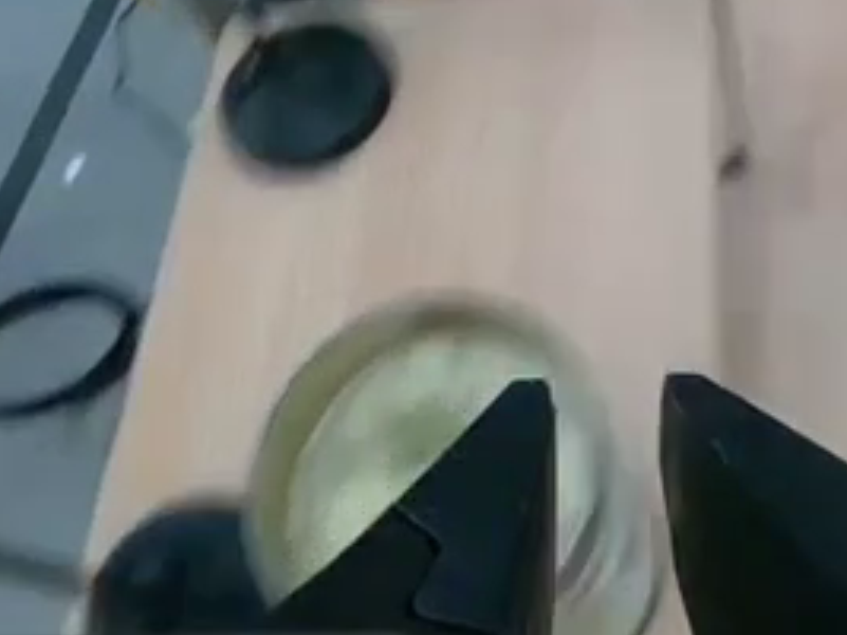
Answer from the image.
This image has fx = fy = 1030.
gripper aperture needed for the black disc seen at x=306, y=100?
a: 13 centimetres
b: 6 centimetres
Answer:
b
